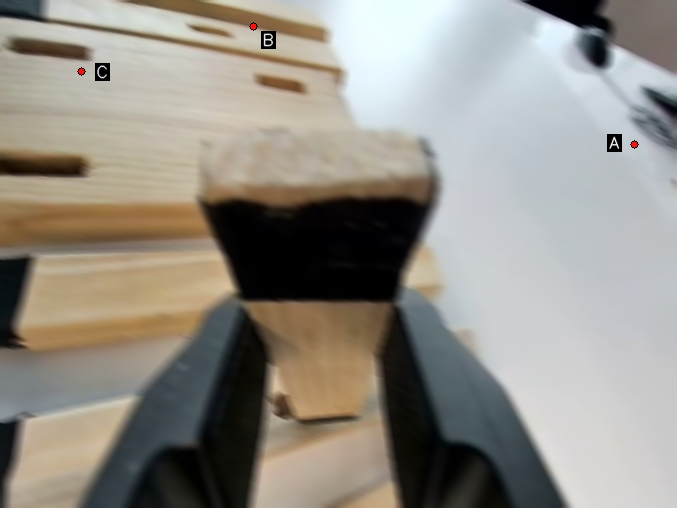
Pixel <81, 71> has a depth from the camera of 192 millimeters.
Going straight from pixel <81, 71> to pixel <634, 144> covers 648 millimeters.
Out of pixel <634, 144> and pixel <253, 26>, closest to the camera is pixel <253, 26>.
